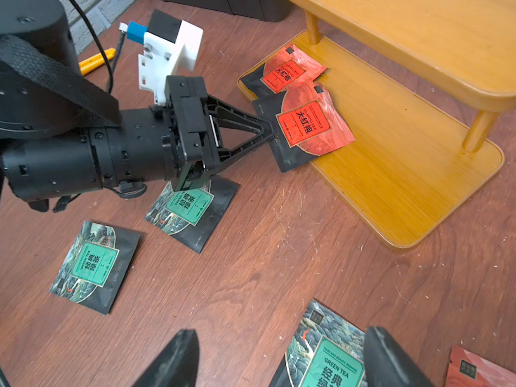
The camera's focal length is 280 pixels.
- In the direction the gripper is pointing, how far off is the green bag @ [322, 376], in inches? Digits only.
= 2.7
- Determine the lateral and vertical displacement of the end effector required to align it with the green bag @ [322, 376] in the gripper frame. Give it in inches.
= right: 1.2, then down: 5.1
